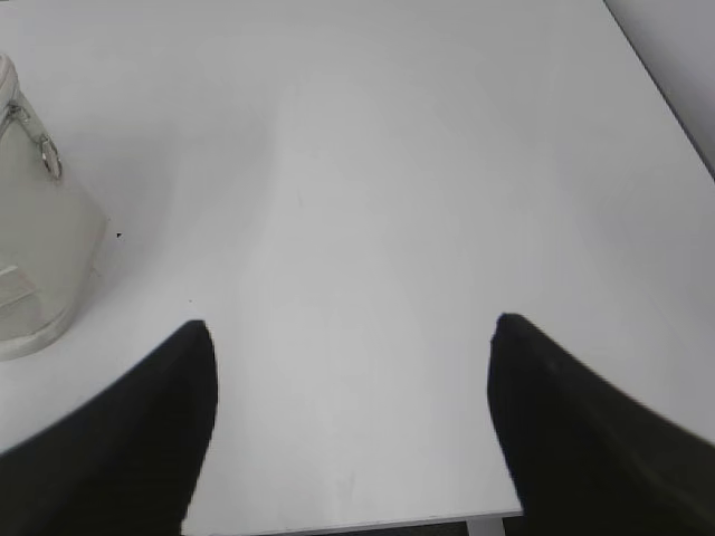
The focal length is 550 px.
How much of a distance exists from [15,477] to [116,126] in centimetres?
47.3

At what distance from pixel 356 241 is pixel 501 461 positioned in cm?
17.5

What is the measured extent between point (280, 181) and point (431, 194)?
121 millimetres

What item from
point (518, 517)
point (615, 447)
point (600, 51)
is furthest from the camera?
point (600, 51)

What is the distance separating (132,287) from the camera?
1.277ft

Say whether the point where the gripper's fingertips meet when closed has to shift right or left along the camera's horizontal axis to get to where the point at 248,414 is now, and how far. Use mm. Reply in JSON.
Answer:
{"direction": "left", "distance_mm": 66}

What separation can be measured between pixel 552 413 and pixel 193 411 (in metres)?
0.065

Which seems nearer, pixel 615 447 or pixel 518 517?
pixel 615 447

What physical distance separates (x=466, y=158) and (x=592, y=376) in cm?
36.8

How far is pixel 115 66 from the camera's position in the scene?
53.5 centimetres

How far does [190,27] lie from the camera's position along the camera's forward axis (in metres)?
0.567

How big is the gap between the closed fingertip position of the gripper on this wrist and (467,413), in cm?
22.6

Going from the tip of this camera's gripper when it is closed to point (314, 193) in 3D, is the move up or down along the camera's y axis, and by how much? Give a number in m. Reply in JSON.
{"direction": "up", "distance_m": 0.068}

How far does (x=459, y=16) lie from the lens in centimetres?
55.6

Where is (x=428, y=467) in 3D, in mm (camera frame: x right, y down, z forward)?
(38, 123, 309)

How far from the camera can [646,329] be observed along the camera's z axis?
351 mm

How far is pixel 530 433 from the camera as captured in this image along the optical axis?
0.100 m

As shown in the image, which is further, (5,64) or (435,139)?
(435,139)

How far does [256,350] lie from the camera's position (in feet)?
1.168

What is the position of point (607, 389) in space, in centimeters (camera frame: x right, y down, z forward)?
(3.9, 2.3, 8.8)

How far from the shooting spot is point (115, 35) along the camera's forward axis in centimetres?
56.3

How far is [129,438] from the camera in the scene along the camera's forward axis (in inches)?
3.09

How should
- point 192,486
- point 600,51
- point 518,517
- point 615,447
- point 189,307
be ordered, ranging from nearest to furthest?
point 615,447 < point 192,486 < point 518,517 < point 189,307 < point 600,51

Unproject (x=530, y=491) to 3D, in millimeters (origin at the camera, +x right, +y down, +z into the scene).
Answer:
(31, 45, 101)

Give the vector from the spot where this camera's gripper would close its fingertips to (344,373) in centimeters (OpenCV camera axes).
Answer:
(-0.8, 5.3, 22.3)

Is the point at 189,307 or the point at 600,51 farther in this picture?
the point at 600,51

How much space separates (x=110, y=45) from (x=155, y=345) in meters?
0.349
